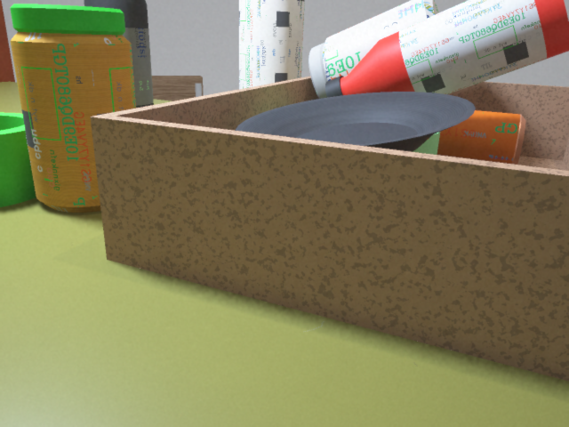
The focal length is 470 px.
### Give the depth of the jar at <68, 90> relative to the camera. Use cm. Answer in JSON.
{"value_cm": 27.4}

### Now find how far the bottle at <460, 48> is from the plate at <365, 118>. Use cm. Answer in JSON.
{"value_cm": 8.1}

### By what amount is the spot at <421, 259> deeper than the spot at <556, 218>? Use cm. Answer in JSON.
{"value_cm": 2.3}

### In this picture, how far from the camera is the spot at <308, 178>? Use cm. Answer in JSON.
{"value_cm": 18.4}

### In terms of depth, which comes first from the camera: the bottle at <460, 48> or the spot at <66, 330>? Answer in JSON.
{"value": "spot at <66, 330>"}

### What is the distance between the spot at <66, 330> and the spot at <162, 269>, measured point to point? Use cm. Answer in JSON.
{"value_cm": 5.6}

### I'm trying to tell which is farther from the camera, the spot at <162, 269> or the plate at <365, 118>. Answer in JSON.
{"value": "plate at <365, 118>"}

